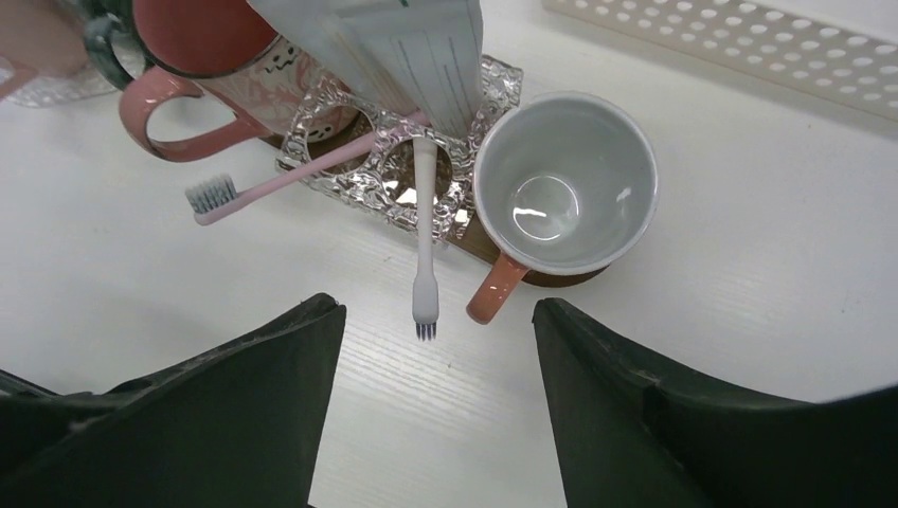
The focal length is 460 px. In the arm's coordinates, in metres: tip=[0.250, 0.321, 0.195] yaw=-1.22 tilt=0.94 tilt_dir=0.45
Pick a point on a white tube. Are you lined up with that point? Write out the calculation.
White tube: pixel (392, 52)
Where the gripper would land, going straight down: (472, 291)
Gap right in the picture ≈ -0.018 m
Gap up in the picture ≈ 0.090 m
Picture right, in the arm's axes = (cos(yaw), sin(yaw)) = (cos(-1.22), sin(-1.22)) = (0.344, -0.939)
Picture up, in the arm's axes = (-sin(yaw), cos(yaw)) = (0.939, 0.344)
Move = gap right × picture right + gap up × picture up = -0.018 × (0.344, -0.939) + 0.090 × (0.939, 0.344) = (0.078, 0.048) m
Target = tip + move = (0.250, 0.321) + (0.078, 0.048) = (0.328, 0.369) m
Distance to move = √(0.078² + 0.048²) = 0.092 m
Lined up (within 0.02 m)? 0.092 ≥ 0.02, so no
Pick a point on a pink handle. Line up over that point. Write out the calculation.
Pink handle: pixel (497, 290)
Where the gripper would land, going straight down: (472, 291)
Gap right in the picture ≈ 0.018 m
Gap up in the picture ≈ 0.004 m
Picture right, in the arm's axes = (cos(yaw), sin(yaw)) = (cos(-1.22), sin(-1.22)) = (0.344, -0.939)
Picture up, in the arm's axes = (-sin(yaw), cos(yaw)) = (0.939, 0.344)
Move = gap right × picture right + gap up × picture up = 0.018 × (0.344, -0.939) + 0.004 × (0.939, 0.344) = (0.010, -0.016) m
Target = tip + move = (0.250, 0.321) + (0.010, -0.016) = (0.260, 0.305) m
Distance to move = √(0.010² + (-0.016)²) = 0.019 m
Lined up before the move (within 0.02 m)? 0.019 < 0.02, so yes
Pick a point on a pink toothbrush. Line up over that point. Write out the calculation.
Pink toothbrush: pixel (287, 175)
Where the gripper would land, going straight down: (472, 291)
Gap right in the picture ≈ -0.085 m
Gap up in the picture ≈ 0.060 m
Picture right, in the arm's axes = (cos(yaw), sin(yaw)) = (cos(-1.22), sin(-1.22)) = (0.344, -0.939)
Picture up, in the arm's axes = (-sin(yaw), cos(yaw)) = (0.939, 0.344)
Move = gap right × picture right + gap up × picture up = -0.085 × (0.344, -0.939) + 0.060 × (0.939, 0.344) = (0.027, 0.100) m
Target = tip + move = (0.250, 0.321) + (0.027, 0.100) = (0.277, 0.421) m
Distance to move = √(0.027² + 0.100²) = 0.104 m
Lined up before the move (within 0.02 m)? 0.104 ≥ 0.02, so no
